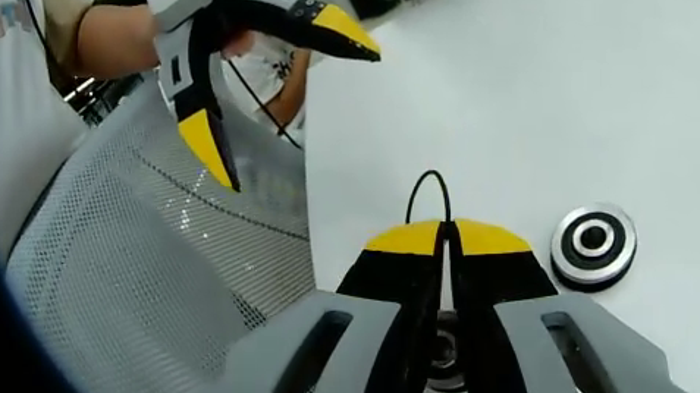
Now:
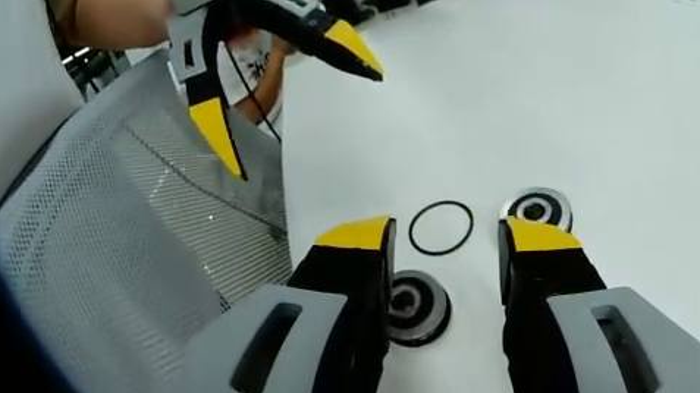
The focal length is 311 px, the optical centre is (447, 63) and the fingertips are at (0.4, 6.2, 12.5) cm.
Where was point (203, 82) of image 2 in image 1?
[190, 97]
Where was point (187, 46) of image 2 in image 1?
[174, 62]
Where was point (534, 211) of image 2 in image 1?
[594, 235]
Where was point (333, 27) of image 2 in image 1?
[321, 13]
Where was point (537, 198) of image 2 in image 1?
[598, 220]
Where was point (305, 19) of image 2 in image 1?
[292, 11]
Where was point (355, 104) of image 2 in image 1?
[381, 99]
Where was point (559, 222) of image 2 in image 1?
[623, 247]
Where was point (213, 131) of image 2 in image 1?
[201, 146]
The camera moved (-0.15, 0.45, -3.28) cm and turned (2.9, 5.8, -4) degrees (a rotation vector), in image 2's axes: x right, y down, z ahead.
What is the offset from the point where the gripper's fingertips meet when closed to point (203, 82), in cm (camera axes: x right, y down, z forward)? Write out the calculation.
Match in image 1: (190, 97)
Lens distortion: too large to triangulate
Estimated depth ≈ 14.5 cm
Right of the camera ≈ -14.8 cm
Down from the camera ≈ 1.2 cm
Offset = (right, down, depth) - fingertips = (-14.8, 1.2, 14.5) - (0.4, 6.2, 12.5) = (-15.2, -5.0, 2.0) cm
Is that point where the fingertips would close? no
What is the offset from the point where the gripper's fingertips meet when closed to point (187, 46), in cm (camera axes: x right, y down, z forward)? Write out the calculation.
Match in image 1: (174, 62)
Lens distortion: too large to triangulate
Estimated depth ≈ 14.9 cm
Right of the camera ≈ -16.9 cm
Down from the camera ≈ -1.1 cm
Offset = (right, down, depth) - fingertips = (-16.9, -1.1, 14.9) - (0.4, 6.2, 12.5) = (-17.3, -7.3, 2.4) cm
Is that point where the fingertips would close? no
